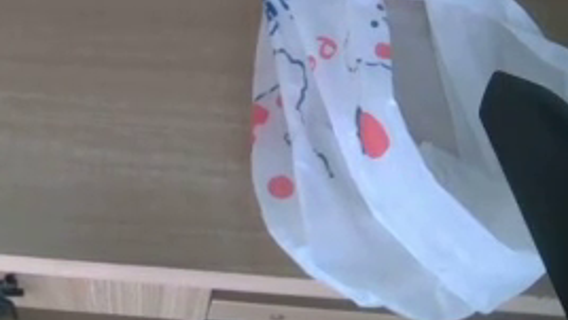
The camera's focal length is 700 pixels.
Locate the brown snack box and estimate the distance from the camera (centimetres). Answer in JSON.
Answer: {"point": null, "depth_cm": null}
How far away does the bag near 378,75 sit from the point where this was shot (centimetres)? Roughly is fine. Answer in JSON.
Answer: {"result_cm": 39}
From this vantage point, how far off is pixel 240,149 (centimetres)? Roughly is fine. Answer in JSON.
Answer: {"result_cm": 49}
